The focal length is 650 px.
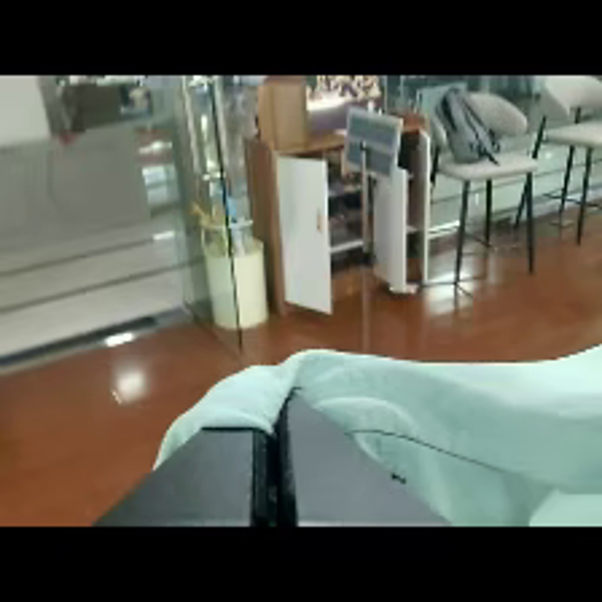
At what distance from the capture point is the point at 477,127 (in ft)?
11.774

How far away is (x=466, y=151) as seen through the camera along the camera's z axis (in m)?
3.590

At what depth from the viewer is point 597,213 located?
4.373 m

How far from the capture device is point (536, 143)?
13.549 ft

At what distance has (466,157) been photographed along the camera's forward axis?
3604mm
